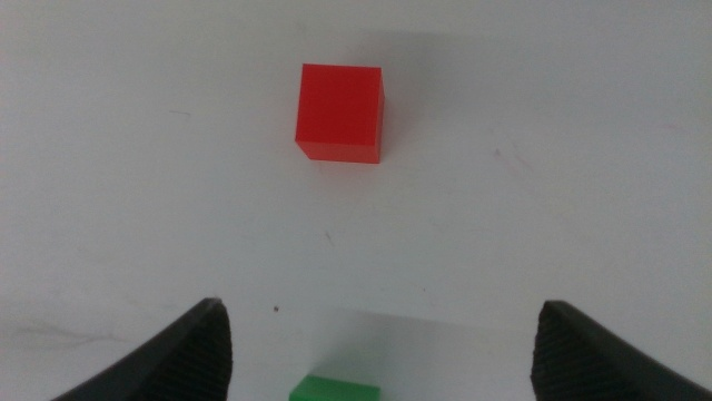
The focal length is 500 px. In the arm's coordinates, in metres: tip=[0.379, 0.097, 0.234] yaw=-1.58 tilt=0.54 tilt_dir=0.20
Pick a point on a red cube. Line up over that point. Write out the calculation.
Red cube: pixel (339, 118)
Going straight down, the gripper lands at: (408, 305)
Error right in the picture: about -0.038 m
Error up in the picture: about 0.111 m
Picture right, in the arm's axes = (cos(yaw), sin(yaw)) = (cos(-1.58), sin(-1.58)) = (-0.009, -1.000)
Picture up, in the arm's axes = (-sin(yaw), cos(yaw)) = (1.000, -0.009)
Move = error right * picture right + error up * picture up = -0.038 * (-0.009, -1.000) + 0.111 * (1.000, -0.009) = (0.111, 0.037) m
Goal = tip + move = (0.379, 0.097) + (0.111, 0.037) = (0.490, 0.134) m
Length of the move = sqrt(0.111^2 + 0.037^2) = 0.117 m
Lined up before the move (within 0.02 m)? 0.117 >= 0.02, so no
